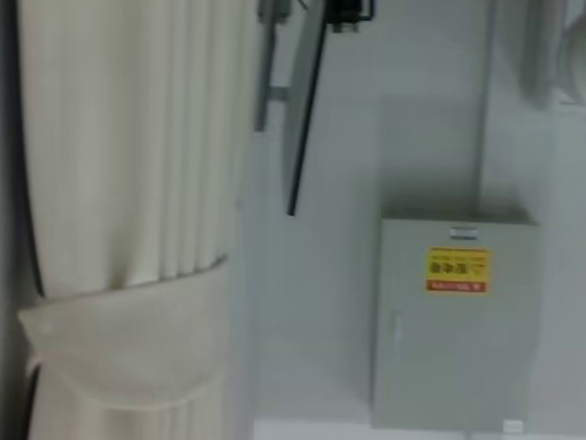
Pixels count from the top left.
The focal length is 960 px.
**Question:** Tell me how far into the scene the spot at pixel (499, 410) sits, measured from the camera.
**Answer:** Estimated at 3493 millimeters.

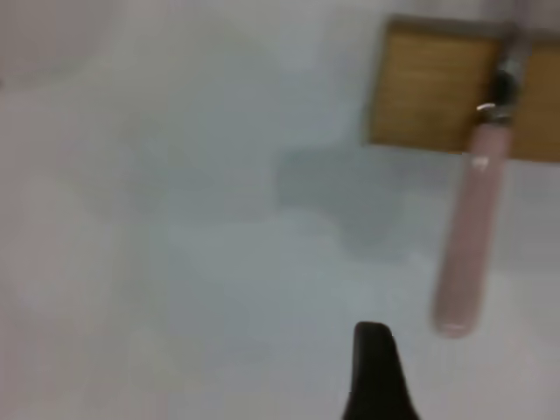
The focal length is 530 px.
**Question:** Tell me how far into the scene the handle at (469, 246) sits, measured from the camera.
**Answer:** Estimated at 172 millimeters.

